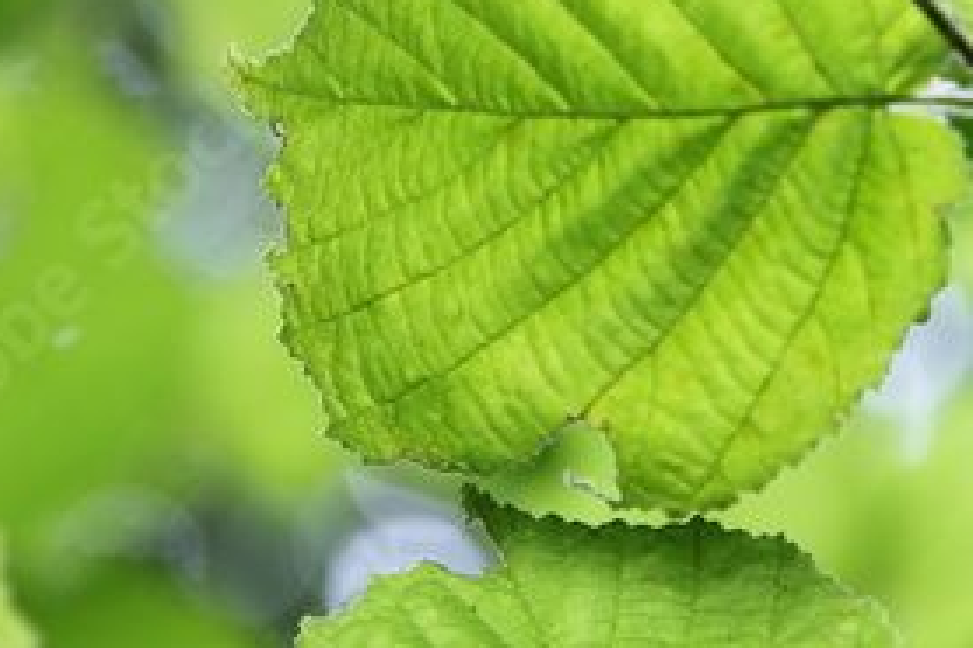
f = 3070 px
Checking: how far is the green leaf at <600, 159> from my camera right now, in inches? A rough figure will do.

15

